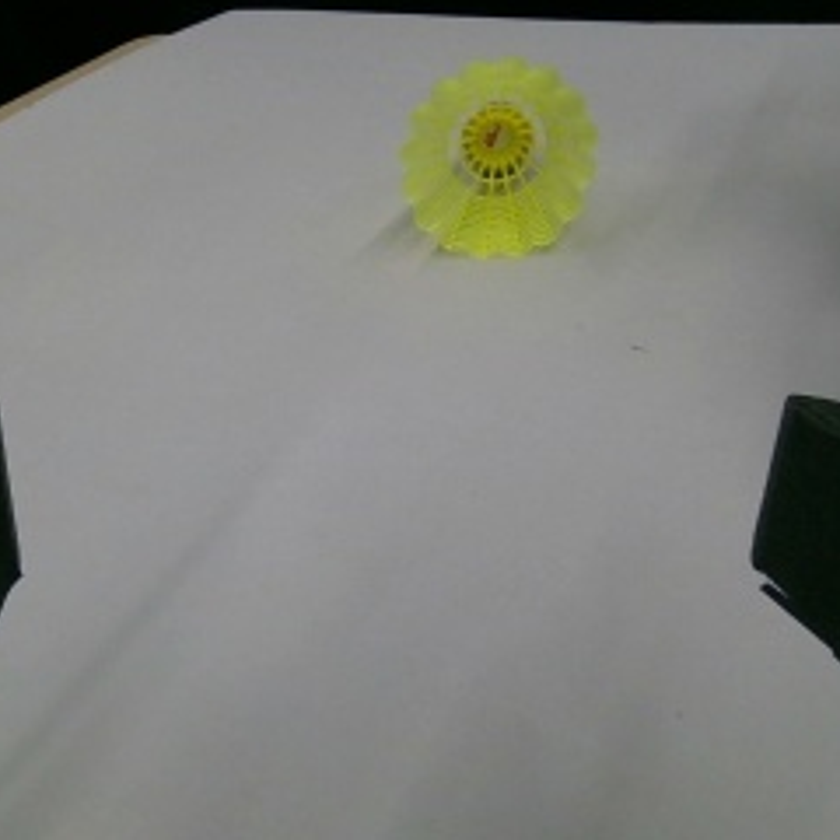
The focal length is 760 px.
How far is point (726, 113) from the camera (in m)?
0.33
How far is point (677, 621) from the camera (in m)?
0.16
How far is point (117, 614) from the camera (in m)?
0.18
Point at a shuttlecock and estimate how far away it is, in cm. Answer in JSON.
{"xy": [498, 148], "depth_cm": 26.1}
